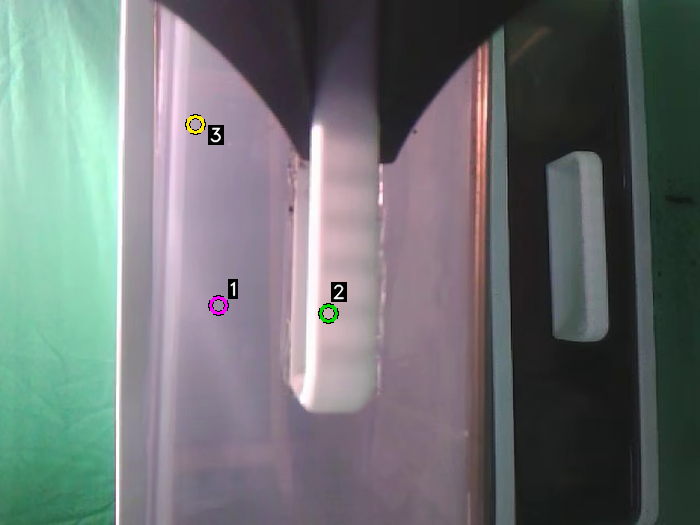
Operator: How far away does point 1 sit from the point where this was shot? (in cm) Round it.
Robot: approx. 27 cm
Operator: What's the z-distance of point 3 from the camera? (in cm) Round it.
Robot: approx. 26 cm
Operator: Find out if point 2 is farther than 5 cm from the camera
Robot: yes
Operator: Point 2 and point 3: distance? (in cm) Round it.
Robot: approx. 20 cm
